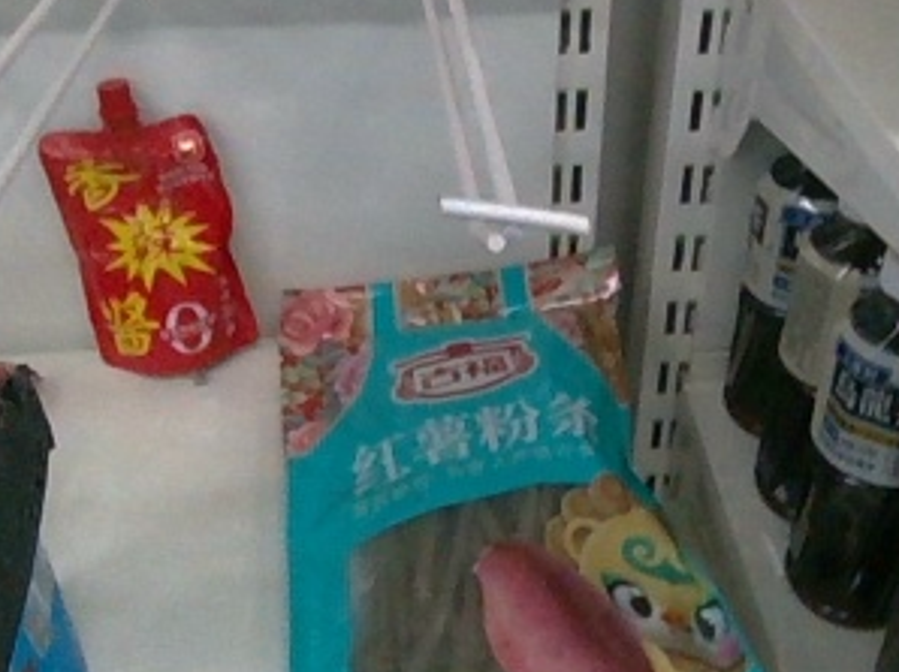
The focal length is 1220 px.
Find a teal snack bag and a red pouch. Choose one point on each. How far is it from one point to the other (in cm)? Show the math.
Teal snack bag: at (526, 580), depth ≈ 50.5 cm
Red pouch: at (146, 263), depth ≈ 67.3 cm
Offset in the image plane ≈ 22.8 cm
Depth offset = 67.3 - 50.5 = 16.8 cm
Total distance = √(offset in the image plane² + depth offset²) = √(22.8² + 16.8²) = 28.3 cm
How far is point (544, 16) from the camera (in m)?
0.651
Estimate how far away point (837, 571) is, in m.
0.594
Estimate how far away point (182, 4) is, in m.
0.620
